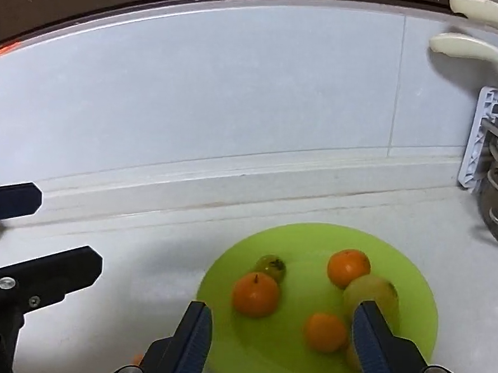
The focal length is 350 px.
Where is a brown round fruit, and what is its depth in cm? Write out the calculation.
Position in the image: (257, 291)
Endpoints: (231, 294), (280, 294)
Size in pixels = 280 − 231 = 49 px
Actual size ≈ 4.2 cm
Depth = focal length × actual size ÷ size in pixels = 350 × 4.2 ÷ 49 = 30.0 cm
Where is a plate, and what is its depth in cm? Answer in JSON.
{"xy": [263, 359], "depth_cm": 26.6}
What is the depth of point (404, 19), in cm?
34.5
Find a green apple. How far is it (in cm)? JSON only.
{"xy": [375, 289], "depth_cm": 27.1}
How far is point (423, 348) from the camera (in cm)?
25.6
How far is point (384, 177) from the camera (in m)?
0.461
